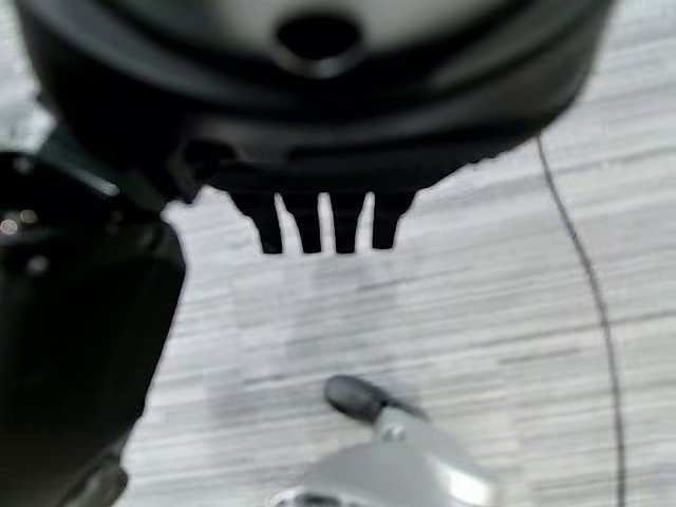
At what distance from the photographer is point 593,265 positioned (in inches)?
22.21

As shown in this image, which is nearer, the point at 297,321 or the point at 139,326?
the point at 139,326

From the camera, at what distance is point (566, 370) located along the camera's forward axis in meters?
0.552

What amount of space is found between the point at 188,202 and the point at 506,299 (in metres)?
0.614

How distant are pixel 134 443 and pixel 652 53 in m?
1.320

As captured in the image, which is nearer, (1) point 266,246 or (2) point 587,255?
(1) point 266,246

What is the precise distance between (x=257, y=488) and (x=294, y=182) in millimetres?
723

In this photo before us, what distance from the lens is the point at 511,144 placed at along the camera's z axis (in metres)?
0.063

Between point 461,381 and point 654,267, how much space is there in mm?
388

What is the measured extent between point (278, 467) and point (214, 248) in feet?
1.532

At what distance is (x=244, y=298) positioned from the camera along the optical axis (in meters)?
0.679

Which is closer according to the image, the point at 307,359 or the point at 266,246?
the point at 266,246

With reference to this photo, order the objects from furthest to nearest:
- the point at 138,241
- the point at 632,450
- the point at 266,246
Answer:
1. the point at 632,450
2. the point at 266,246
3. the point at 138,241

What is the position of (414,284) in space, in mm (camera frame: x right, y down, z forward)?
(148, 38, 606)

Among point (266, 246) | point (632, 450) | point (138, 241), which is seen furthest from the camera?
point (632, 450)

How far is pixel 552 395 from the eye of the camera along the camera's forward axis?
551 mm

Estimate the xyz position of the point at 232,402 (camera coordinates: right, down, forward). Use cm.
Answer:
(-21.3, 28.3, 65.3)

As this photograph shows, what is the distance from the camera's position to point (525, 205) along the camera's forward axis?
1.949 ft

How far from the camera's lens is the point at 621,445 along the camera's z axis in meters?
0.529

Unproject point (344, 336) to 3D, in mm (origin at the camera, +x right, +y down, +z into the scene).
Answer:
(15, 140, 618)

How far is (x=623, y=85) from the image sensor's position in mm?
595

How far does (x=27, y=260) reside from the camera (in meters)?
0.049

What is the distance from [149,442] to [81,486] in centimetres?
78.7
